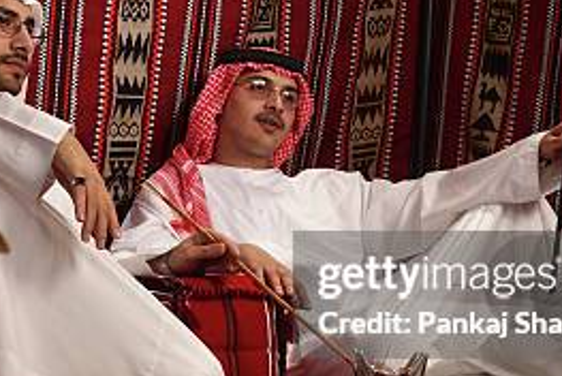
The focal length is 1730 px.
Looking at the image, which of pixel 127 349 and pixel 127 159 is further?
pixel 127 159

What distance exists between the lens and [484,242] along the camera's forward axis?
4711mm

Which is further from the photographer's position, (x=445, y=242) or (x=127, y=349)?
(x=445, y=242)

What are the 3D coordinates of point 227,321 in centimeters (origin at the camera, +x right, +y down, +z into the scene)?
(-13, 32, 414)

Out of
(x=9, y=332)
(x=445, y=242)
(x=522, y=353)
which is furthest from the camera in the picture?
(x=445, y=242)

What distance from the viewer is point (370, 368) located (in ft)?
10.5

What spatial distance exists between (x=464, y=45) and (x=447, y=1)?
0.51 feet

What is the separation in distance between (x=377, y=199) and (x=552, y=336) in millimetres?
2742

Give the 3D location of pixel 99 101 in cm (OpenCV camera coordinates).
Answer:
(-50, -24, 472)

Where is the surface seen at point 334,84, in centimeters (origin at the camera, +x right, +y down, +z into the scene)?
(16, -31, 526)

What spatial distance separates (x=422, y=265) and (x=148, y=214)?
0.79 m

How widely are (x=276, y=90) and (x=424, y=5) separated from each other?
753mm

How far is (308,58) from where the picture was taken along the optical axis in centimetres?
518

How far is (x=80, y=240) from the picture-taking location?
3786mm

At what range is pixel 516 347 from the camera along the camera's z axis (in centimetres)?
237

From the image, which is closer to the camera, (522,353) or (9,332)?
(522,353)

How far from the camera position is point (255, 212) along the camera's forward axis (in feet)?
16.1

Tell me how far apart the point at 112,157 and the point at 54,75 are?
0.97 feet

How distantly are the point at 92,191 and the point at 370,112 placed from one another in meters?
1.84

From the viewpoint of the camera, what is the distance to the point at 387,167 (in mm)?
5339

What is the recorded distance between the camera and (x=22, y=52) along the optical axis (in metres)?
4.32

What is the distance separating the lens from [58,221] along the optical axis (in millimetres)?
3769

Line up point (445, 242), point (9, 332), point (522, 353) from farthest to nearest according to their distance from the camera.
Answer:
1. point (445, 242)
2. point (9, 332)
3. point (522, 353)
